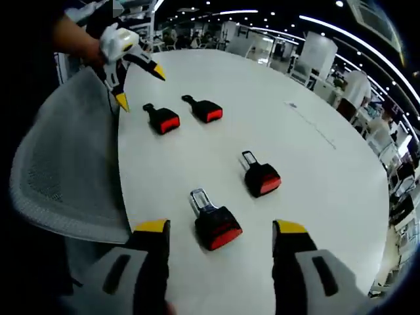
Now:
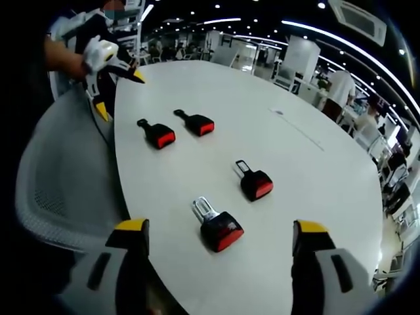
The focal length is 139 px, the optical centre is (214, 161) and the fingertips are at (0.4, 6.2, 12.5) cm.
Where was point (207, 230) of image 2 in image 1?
[202, 226]
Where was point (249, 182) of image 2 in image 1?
[255, 175]
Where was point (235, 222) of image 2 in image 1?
[234, 220]
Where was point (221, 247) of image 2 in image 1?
[215, 246]
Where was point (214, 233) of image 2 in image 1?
[209, 230]
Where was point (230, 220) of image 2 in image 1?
[228, 216]
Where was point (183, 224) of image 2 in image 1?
[178, 217]
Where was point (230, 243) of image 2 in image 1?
[225, 242]
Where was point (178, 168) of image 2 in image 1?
[179, 156]
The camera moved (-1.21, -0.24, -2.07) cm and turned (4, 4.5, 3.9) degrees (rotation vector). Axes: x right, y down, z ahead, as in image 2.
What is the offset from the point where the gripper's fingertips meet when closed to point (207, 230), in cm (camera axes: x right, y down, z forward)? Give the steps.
Match in image 1: (202, 226)
Lens distortion: small
With the camera's turn undone = (202, 226) rotated by (-4, -4.5, -3.9) degrees = (195, 240)
Parallax in x = 195 - 207 = -12 px
Pixels from centre = 195 - 214 = -19 px
Depth = (focal length · move right - pixels from centre · move ahead) / parallax = (139 · (-1.21) - (-19) · (-2.07)) / (-12) = (-168.19 - 39.33) / (-12) = -207.52 / (-12) = 17.3 cm
Right of the camera ≈ -0.9 cm
Down from the camera ≈ 9.5 cm
Offset = (right, down, depth) - fingertips = (-0.9, 9.5, 17.3) - (0.4, 6.2, 12.5) = (-1.3, 3.3, 4.8) cm
If I closed now, would that point be between the fingertips? no
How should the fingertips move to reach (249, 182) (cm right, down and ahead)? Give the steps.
Match in image 1: (255, 175)
Lens distortion: small
With the camera's turn undone = (255, 175) rotated by (-4, -4.5, -3.9) degrees = (245, 182)
Parallax in x = 245 - 249 = -4 px, too small to triangulate
Depth by eye ≈ 23.7 cm
Right of the camera ≈ 6.3 cm
Down from the camera ≈ 3.7 cm
Offset = (right, down, depth) - fingertips = (6.3, 3.7, 23.7) - (0.4, 6.2, 12.5) = (5.9, -2.5, 11.2) cm
If I closed now, would that point be between the fingertips? no
